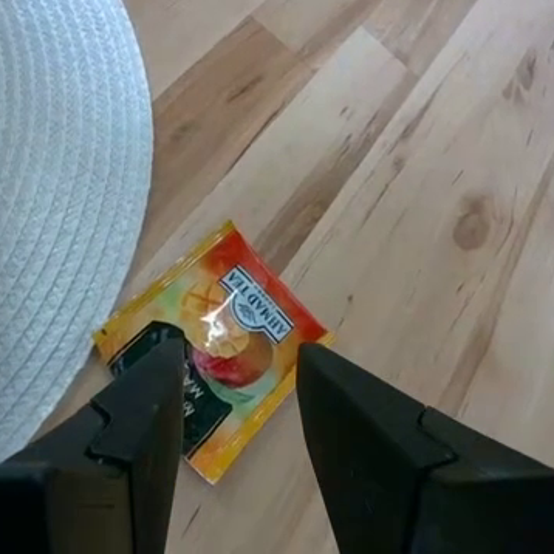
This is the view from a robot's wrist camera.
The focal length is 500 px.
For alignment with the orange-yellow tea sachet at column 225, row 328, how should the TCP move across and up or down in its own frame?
left 0.3 cm, down 2.8 cm
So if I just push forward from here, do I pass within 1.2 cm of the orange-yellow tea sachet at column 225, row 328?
no
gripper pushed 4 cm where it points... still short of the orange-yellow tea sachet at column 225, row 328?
yes
